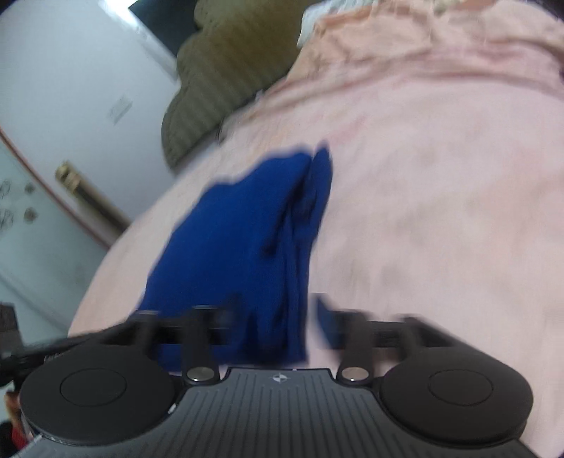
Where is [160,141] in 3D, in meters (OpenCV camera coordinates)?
(-0.728, -0.589, 1.426)

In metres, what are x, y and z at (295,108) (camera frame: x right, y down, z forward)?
(0.035, -0.269, 0.503)

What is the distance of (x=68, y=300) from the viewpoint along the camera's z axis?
1035 mm

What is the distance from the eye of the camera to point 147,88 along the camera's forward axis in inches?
49.58

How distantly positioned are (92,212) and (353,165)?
1532 millimetres

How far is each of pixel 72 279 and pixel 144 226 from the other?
0.929 metres

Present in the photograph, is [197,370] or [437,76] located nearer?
[197,370]

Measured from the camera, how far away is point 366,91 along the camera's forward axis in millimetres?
338

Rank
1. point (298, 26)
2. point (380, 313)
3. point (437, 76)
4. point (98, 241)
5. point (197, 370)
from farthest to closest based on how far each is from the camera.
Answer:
1. point (98, 241)
2. point (298, 26)
3. point (437, 76)
4. point (380, 313)
5. point (197, 370)

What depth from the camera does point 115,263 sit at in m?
0.692

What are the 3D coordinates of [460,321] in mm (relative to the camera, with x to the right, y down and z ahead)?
(90, 42, 104)

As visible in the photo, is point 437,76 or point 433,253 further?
point 437,76

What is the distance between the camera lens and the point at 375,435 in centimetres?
3.8

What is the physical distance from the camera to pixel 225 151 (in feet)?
2.160

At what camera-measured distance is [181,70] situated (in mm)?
1235

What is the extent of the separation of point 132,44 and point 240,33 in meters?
0.682

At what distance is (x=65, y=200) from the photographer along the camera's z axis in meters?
1.365

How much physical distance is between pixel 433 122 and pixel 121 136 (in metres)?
1.677

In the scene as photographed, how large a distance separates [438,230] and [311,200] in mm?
110

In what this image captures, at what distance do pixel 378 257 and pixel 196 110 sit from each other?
5.020 ft

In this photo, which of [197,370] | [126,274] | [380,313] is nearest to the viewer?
[197,370]

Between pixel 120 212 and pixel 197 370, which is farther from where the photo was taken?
pixel 120 212

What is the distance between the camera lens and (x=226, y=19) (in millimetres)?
1136
